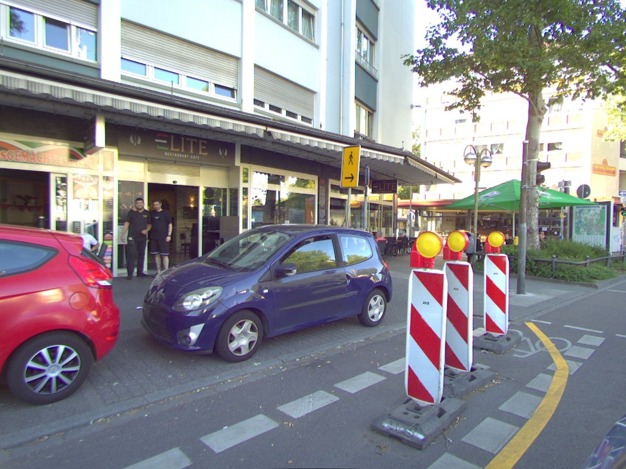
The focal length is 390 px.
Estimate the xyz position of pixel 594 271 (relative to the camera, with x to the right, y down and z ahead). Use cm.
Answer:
(752, 95, 1031)

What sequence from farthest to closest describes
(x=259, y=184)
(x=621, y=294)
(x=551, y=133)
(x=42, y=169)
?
1. (x=551, y=133)
2. (x=259, y=184)
3. (x=621, y=294)
4. (x=42, y=169)

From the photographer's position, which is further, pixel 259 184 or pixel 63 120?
pixel 259 184

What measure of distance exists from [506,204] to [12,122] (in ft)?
59.9

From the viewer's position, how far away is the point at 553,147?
3515 cm

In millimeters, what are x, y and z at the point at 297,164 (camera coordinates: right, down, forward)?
(-513, -2199, 12681)

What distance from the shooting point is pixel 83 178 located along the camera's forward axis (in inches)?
328

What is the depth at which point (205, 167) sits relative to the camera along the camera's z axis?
11.0 metres

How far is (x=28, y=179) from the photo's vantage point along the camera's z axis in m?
11.7

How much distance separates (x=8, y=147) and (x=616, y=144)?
3764cm

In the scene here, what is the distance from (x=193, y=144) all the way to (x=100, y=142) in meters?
2.87

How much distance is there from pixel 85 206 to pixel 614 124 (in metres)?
32.2

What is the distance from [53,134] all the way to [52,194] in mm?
1190

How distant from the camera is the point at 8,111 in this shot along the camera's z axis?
749 centimetres

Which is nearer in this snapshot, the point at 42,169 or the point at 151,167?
the point at 42,169

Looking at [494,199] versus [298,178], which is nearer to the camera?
[298,178]

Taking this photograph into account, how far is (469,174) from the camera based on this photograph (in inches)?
1295

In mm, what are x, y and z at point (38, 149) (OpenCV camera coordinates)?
(-5523, -1652, 7845)

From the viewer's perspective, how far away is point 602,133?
29.0 m

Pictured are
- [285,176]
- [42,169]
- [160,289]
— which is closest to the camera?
[160,289]

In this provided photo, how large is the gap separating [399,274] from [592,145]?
86.1 ft

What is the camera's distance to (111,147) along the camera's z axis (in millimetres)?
8715

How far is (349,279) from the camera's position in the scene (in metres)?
5.42
